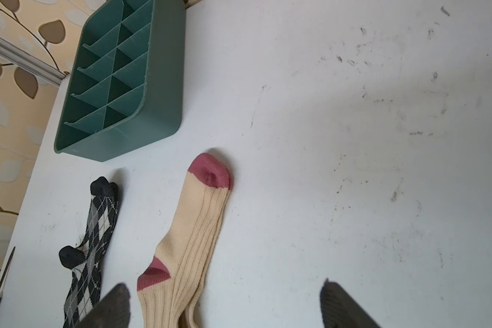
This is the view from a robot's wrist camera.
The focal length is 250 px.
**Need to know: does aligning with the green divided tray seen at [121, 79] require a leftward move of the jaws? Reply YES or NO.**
YES.

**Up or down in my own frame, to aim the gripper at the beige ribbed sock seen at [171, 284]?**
Down.

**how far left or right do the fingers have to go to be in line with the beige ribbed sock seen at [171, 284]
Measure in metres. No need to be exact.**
Left: 0.07 metres.

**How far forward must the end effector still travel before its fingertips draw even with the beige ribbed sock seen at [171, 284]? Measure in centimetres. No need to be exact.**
15 centimetres.

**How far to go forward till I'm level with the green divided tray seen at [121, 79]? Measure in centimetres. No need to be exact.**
40 centimetres.

